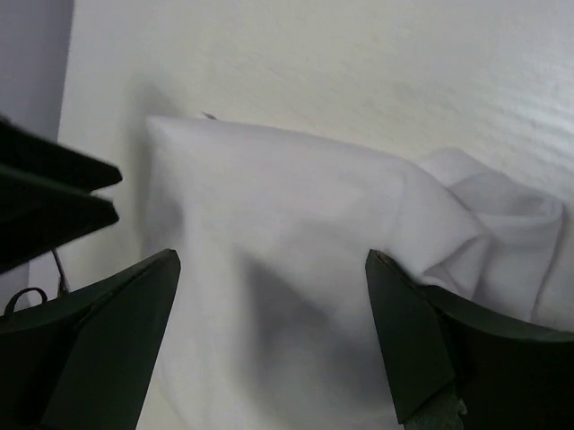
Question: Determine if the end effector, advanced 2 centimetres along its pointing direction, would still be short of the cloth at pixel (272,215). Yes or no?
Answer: Yes.

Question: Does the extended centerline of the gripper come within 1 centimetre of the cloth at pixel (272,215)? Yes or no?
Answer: No.

